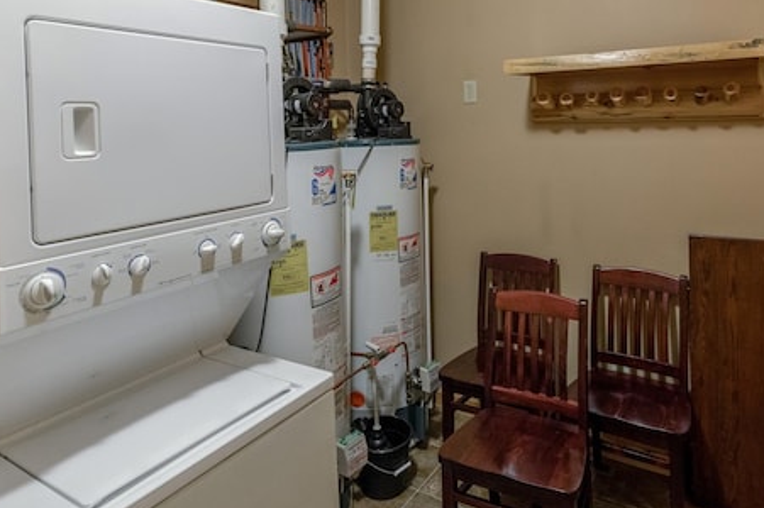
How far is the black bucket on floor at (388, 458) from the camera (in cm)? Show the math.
Edges: (384, 415), (384, 501)
True span ~ 33.8 cm
Span in pixels = 501 - 415 = 86 px
Focal length ~ 580 px
Distance = focal length * true span / span in pixels = 580 * 33.8 / 86 = 228.0 cm
